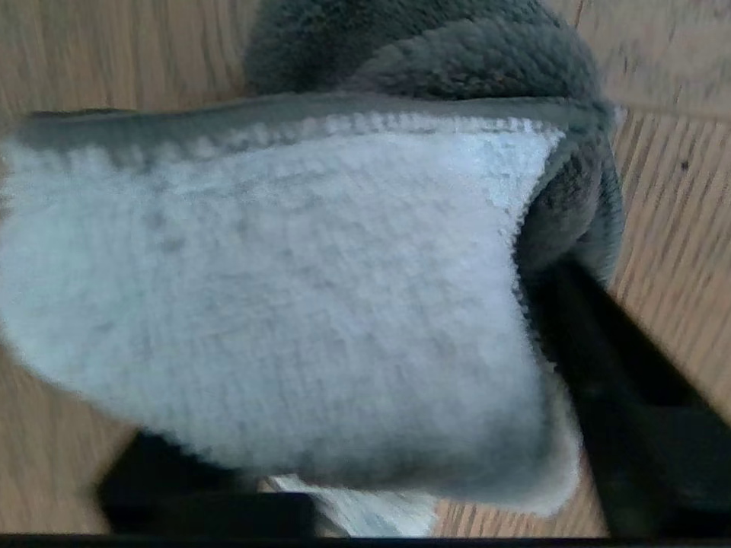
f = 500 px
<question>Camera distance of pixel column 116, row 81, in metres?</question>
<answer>about 0.118 metres</answer>
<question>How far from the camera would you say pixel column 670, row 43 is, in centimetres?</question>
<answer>about 10.7 centimetres</answer>
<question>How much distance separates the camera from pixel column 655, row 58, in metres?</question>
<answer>about 0.108 metres</answer>
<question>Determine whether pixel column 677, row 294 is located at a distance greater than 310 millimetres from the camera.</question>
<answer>no</answer>
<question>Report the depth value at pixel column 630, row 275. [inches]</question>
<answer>about 5.2 inches</answer>
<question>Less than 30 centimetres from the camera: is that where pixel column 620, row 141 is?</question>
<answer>yes</answer>
